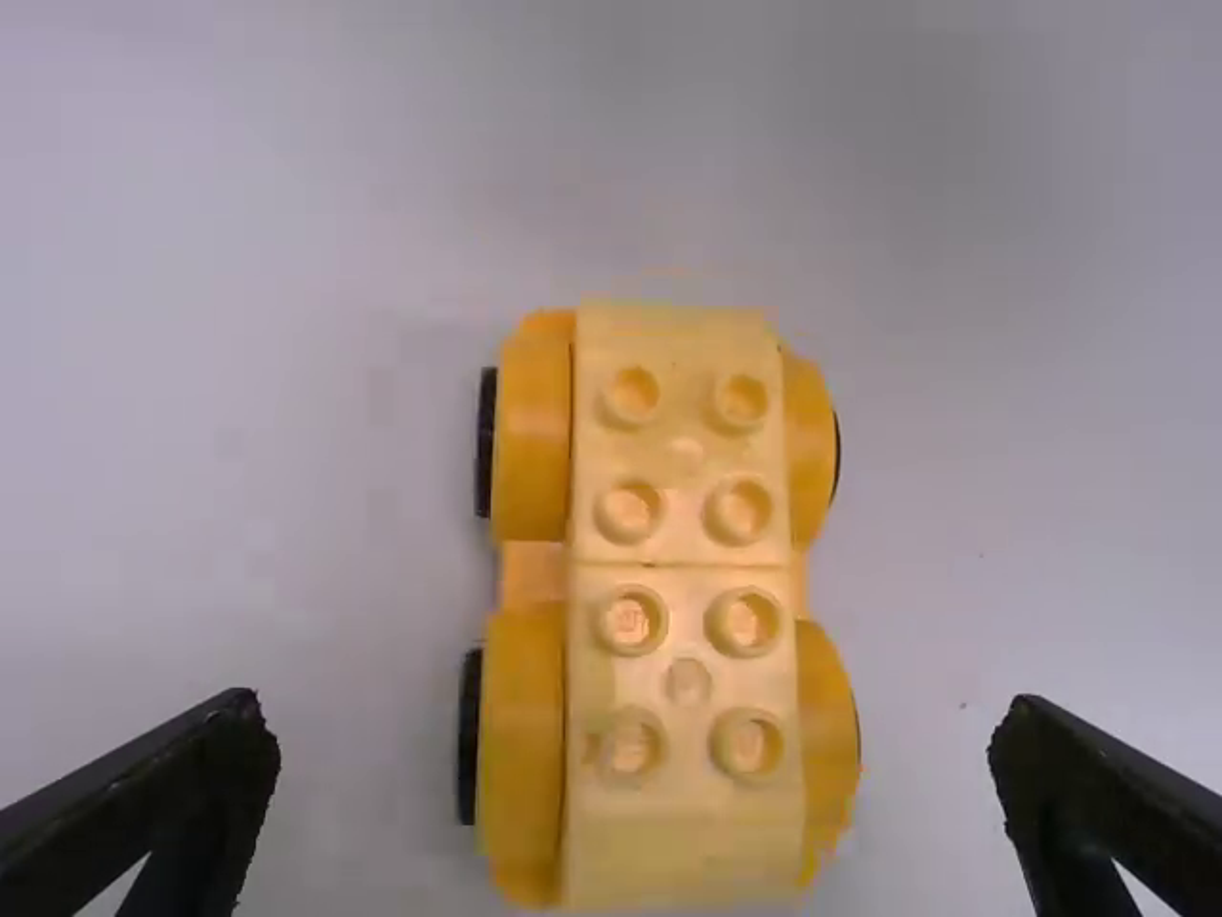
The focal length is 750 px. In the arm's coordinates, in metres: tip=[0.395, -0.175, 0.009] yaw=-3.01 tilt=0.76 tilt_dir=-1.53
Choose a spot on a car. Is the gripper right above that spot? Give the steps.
Car: at (684, 629)
Going straight down, the gripper lands at: (631, 736)
Error right in the image ≈ 0.007 m
Error up in the image ≈ 0.014 m
Image right, in the arm's axes = (cos(yaw), sin(yaw)) = (cos(-3.01), sin(-3.01)) = (-0.991, -0.131)
Image up, in the arm's axes = (-sin(yaw), cos(yaw)) = (0.131, -0.991)
Move = error right × image right + error up × image up = 0.007 × (-0.991, -0.131) + 0.014 × (0.131, -0.991) = (-0.005, -0.015) m
Target = tip + move = (0.395, -0.175) + (-0.005, -0.015) = (0.390, -0.190) m
Length of the move = √((-0.005)² + (-0.015)²) = 0.016 m
Lined up (within 0.02 m)? 0.016 < 0.02, so yes
